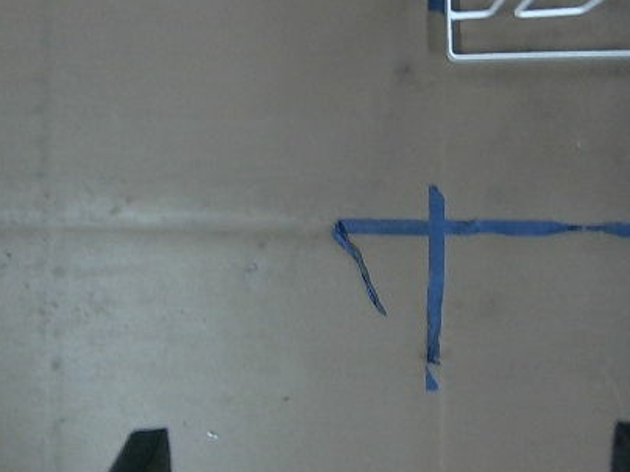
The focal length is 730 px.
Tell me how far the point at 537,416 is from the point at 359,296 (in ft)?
0.44

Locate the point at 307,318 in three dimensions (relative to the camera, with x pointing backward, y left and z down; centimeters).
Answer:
(-46.8, 0.4, 5.2)

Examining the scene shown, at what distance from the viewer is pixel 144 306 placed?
0.48m

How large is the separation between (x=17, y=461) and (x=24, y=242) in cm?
14.4

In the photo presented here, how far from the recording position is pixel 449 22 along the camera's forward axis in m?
0.45

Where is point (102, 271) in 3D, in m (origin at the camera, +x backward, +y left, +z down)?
(-0.478, 0.138, 0.023)

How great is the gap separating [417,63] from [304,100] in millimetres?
75

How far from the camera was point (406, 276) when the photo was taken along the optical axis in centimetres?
46.1

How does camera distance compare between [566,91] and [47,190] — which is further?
[47,190]

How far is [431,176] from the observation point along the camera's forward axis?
1.496ft

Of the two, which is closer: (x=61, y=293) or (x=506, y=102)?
(x=506, y=102)

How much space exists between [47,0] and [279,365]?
11.08 inches

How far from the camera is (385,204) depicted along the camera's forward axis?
460mm

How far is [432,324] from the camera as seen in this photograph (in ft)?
1.52

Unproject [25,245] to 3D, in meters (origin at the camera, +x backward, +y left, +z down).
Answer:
(-0.481, 0.189, 0.006)

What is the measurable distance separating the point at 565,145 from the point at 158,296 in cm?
27.6

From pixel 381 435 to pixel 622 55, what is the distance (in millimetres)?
283

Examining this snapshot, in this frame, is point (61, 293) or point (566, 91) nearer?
point (566, 91)

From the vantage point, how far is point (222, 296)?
18.59 inches

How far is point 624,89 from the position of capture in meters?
0.44

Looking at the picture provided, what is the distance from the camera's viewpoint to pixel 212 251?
471 millimetres
